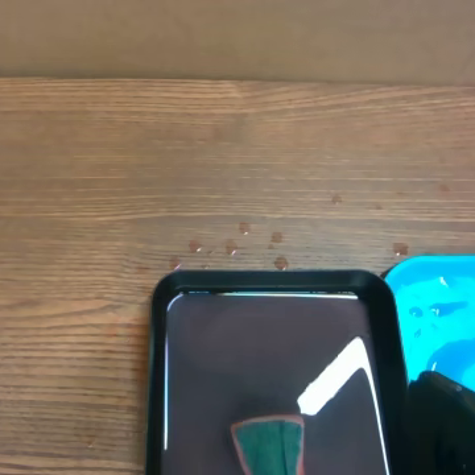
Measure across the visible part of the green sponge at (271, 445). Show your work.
Actual span ≈ 4.8 cm
Edges: (234, 445), (302, 445)
Span in pixels = 302 - 234 = 68 px
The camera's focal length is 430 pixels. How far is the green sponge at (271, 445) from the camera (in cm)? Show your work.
Depth = focal length × actual span / span in pixels = 430 × 4.8 / 68 = 30.4 cm
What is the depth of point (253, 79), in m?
0.475
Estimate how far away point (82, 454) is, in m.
0.329
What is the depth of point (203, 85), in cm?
47.1
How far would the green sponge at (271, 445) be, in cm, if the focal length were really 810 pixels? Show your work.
Depth = focal length × actual span / span in pixels = 810 × 4.8 / 68 = 57.2 cm
